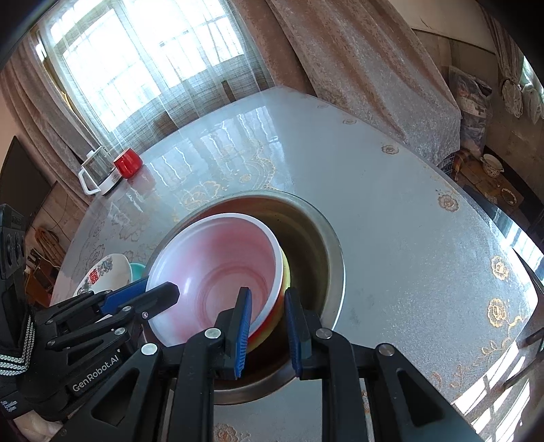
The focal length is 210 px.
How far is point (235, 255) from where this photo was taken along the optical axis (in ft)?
0.59

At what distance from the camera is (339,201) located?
218 millimetres

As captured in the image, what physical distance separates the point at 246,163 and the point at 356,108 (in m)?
0.67

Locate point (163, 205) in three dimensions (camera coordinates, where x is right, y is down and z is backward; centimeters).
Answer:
(-19.4, -6.0, -35.3)

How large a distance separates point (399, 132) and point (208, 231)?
0.97m

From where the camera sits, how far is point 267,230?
5.57 inches

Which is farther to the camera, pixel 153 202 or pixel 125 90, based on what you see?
pixel 125 90

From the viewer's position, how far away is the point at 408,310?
0.419ft

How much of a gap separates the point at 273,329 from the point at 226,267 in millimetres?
86

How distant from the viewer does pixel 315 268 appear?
5.30 inches

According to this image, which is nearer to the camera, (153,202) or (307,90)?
(153,202)

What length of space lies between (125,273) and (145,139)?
1.06 meters

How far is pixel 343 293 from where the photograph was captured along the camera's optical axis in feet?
0.35

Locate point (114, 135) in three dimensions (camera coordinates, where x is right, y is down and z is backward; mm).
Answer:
(-878, -587, -847)

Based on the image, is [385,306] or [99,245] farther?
[99,245]

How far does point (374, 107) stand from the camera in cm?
67.0

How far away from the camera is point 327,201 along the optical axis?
0.22m

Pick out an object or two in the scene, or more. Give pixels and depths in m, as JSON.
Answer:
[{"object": "red character", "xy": [93, 276], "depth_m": 0.231}, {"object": "yellow bowl", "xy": [272, 322], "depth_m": 0.111}, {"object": "large steel basin", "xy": [326, 238], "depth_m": 0.132}]
